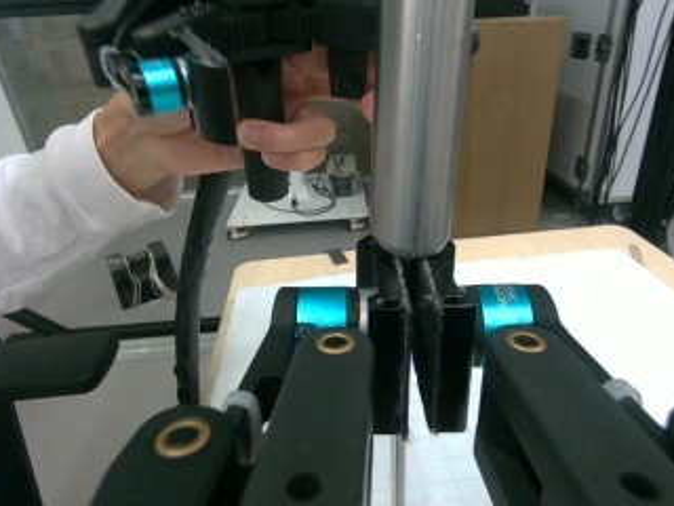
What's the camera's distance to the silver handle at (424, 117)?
3.1 inches.
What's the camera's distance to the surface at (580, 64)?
79.9 inches.
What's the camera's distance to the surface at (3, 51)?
94.6 inches.
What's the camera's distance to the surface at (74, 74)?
97.5 inches.
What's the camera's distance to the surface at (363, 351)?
2.7 inches.
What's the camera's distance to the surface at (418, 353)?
3.5 inches.
